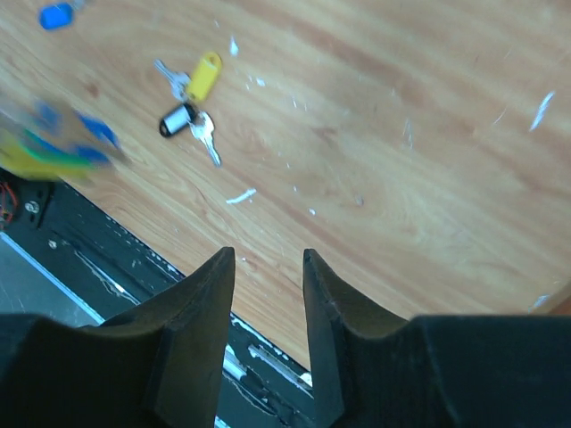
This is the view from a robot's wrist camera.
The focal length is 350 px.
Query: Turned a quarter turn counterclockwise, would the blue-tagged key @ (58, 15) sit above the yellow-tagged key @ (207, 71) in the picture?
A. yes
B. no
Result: B
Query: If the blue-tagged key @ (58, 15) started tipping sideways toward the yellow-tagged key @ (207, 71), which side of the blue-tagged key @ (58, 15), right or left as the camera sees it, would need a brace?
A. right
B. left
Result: A
